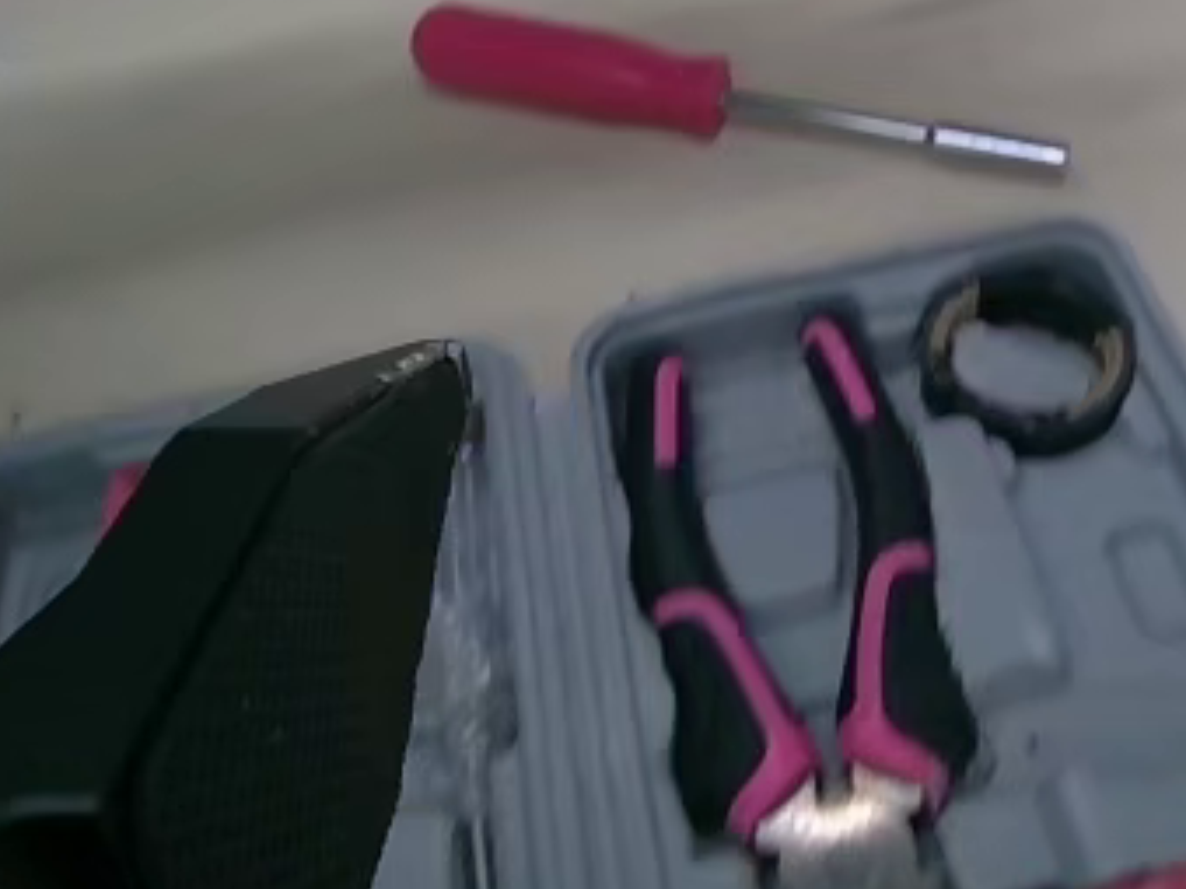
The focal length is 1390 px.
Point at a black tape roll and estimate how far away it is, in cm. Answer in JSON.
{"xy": [1030, 295], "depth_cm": 28.9}
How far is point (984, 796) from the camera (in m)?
0.221
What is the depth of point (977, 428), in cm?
26.7
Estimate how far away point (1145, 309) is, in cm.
27.9
